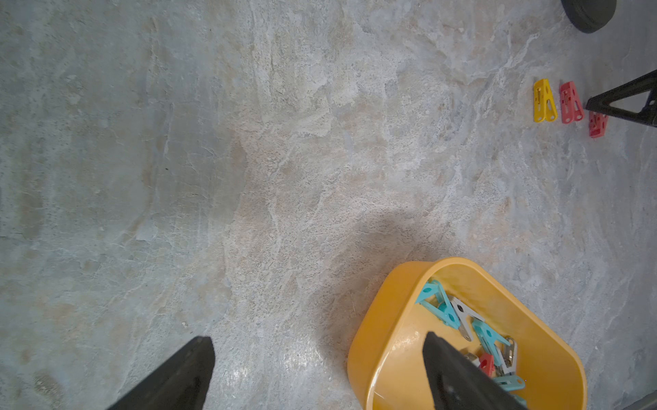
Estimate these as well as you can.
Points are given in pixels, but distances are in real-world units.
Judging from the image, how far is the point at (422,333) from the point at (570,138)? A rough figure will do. ~0.36 m
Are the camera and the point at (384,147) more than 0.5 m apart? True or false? false
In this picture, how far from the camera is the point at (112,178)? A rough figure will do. ~0.18 m
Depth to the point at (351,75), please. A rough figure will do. ~0.24 m
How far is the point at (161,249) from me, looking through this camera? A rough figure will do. ~0.19 m
